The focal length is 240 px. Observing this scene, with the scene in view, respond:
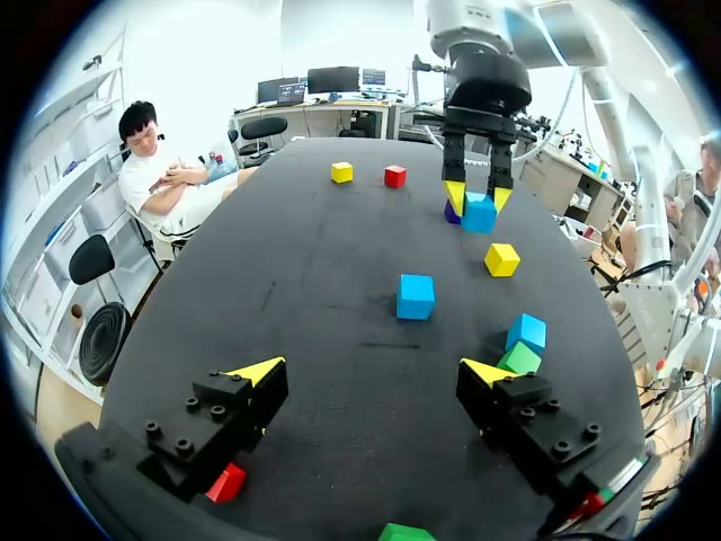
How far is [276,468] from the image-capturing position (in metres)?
0.121

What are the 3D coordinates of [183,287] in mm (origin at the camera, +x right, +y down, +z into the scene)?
(-235, 15, 228)

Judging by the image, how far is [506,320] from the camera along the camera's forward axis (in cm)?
22.4

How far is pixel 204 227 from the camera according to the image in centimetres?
31.4

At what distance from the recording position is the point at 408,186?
1.375ft

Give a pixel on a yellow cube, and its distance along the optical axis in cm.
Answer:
(340, 171), 40.1 cm

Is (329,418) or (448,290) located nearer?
(329,418)

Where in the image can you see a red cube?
(227, 484)

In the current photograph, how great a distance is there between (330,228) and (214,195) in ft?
3.195

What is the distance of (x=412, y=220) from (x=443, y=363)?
0.712ft

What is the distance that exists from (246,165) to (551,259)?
1.485m

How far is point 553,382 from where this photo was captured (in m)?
0.169

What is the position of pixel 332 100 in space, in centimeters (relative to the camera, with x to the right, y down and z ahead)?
(-40.8, -185.1, 199.2)

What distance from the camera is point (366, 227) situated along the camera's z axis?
32.0 cm

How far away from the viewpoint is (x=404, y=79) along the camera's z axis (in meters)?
1.979

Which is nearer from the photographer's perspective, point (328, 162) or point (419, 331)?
point (419, 331)

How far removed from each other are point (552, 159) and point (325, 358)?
2034mm

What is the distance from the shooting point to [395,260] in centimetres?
27.7

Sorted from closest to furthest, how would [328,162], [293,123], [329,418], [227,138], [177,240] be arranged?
[329,418] < [328,162] < [177,240] < [227,138] < [293,123]
